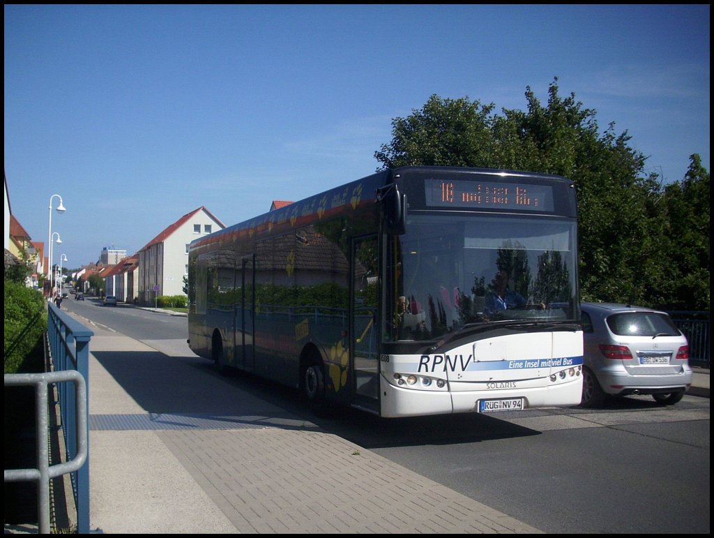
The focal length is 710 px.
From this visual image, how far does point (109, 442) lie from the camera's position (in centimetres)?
790

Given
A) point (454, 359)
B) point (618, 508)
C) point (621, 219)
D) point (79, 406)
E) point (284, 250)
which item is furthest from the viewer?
point (621, 219)

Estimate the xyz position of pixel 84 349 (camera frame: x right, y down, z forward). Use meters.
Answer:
(-1.91, 0.56, 4.95)

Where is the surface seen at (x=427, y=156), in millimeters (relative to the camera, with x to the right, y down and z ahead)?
(2469, -3916, 24656)

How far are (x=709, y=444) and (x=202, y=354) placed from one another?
11.4 meters

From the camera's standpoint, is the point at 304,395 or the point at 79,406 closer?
the point at 79,406

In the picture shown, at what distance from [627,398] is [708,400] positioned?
146cm

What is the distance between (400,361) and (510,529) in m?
2.79

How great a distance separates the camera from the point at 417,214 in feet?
26.2

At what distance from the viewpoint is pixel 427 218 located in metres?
8.02

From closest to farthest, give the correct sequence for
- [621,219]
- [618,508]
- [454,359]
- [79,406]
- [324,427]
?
1. [79,406]
2. [618,508]
3. [454,359]
4. [324,427]
5. [621,219]

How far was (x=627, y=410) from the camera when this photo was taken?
1100 cm

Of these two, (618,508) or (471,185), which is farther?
(471,185)

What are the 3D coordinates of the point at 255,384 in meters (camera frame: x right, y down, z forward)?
(-2.07, 2.35, 14.45)

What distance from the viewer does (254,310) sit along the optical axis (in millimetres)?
12852

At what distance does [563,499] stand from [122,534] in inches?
142

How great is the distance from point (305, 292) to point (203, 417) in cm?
229

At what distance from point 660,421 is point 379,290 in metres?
4.97

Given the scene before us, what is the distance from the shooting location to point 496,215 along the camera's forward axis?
8281mm

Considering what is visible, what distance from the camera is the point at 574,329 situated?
28.0 ft

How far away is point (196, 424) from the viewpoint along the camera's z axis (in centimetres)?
938

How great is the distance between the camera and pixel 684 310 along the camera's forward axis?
60.4ft

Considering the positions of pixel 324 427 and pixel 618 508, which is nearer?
pixel 618 508
